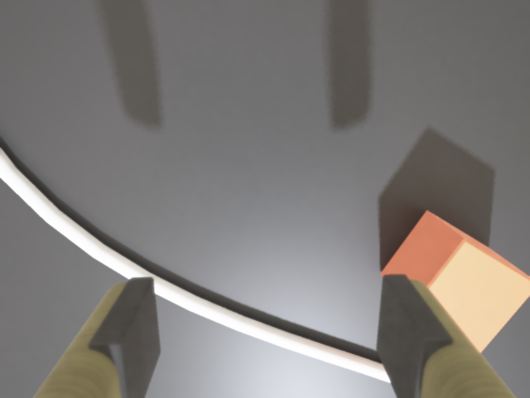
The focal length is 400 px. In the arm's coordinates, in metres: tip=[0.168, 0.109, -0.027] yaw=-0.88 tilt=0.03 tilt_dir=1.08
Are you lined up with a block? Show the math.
Block: at (462, 277)
Going straight down, the gripper lands at: (267, 241)
Gap right in the picture ≈ 0.069 m
Gap up in the picture ≈ 0.000 m
Picture right, in the arm's axes = (cos(yaw), sin(yaw)) = (cos(-0.88), sin(-0.88)) = (0.637, -0.771)
Picture up, in the arm's axes = (-sin(yaw), cos(yaw)) = (0.771, 0.637)
Move = gap right * picture right + gap up * picture up = 0.069 * (0.637, -0.771) + 0.000 * (0.771, 0.637) = (0.044, -0.053) m
Goal = tip + move = (0.168, 0.109) + (0.044, -0.053) = (0.212, 0.056) m
Distance to move = sqrt(0.044^2 + (-0.053)^2) = 0.069 m
Lined up (within 0.02 m)? 0.069 >= 0.02, so no
